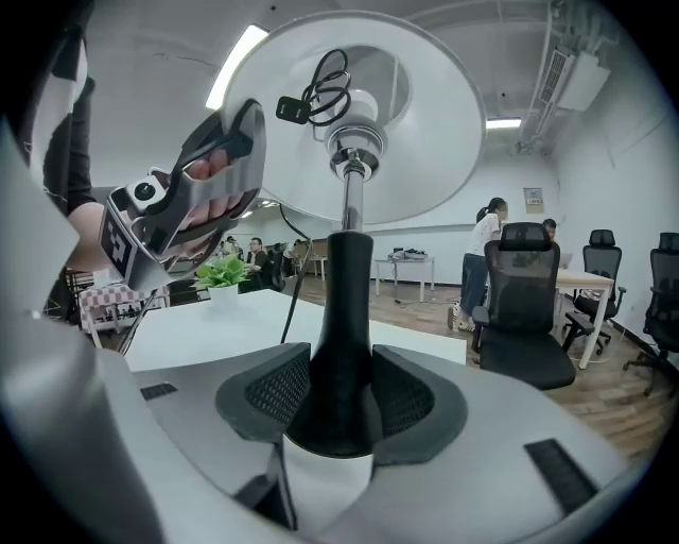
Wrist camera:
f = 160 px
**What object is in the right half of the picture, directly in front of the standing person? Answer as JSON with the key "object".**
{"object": "black office chair"}

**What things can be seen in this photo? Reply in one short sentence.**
There is a lamp with a white shade, a potted plant, tables, office chairs, a hand-held gripper and several people.

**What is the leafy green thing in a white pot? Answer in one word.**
Plant

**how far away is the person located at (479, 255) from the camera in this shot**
The distance from the camera to the person located at (479, 255) is 1.42m.

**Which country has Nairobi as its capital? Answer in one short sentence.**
Nairobi is the capital of Kenya.

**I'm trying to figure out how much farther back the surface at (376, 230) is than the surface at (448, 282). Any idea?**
The offset in depth of the surface at (376, 230) relative to the surface at (448, 282) is 1.01m.

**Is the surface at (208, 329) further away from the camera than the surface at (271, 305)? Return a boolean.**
false

